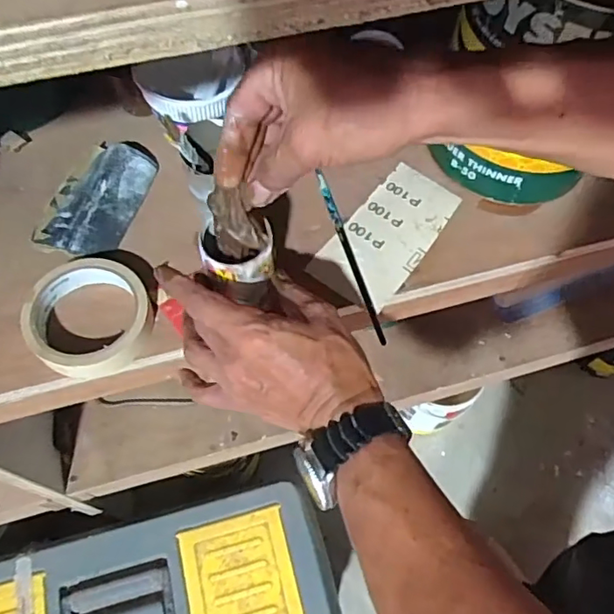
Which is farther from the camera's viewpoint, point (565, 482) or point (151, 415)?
point (565, 482)

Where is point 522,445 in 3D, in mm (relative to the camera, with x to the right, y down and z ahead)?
(450, 289, 1170)

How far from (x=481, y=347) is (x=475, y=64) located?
0.63 m

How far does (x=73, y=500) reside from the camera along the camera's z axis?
777 millimetres

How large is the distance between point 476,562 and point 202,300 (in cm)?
21.5

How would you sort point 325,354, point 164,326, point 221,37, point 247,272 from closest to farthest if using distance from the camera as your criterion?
point 221,37 < point 325,354 < point 247,272 < point 164,326

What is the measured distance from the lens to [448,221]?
0.51 metres

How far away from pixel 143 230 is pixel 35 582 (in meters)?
0.59

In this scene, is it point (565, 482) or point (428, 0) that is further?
point (565, 482)

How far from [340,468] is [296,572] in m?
0.56

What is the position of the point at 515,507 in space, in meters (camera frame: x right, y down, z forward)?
(0.419, 0.404, 1.127)

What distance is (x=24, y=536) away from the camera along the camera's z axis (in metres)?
0.89

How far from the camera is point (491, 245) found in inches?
20.20

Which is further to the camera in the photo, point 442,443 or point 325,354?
point 442,443

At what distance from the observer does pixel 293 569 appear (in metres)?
0.81

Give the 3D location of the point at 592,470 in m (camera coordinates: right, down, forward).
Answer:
(0.592, 0.340, 1.162)

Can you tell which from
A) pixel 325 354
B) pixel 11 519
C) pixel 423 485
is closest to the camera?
pixel 423 485

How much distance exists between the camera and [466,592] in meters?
0.26

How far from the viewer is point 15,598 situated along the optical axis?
772 mm

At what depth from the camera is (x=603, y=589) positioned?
602mm

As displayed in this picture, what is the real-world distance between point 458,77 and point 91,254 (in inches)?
13.01

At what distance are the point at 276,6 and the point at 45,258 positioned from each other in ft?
1.25

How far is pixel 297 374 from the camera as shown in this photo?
350 millimetres
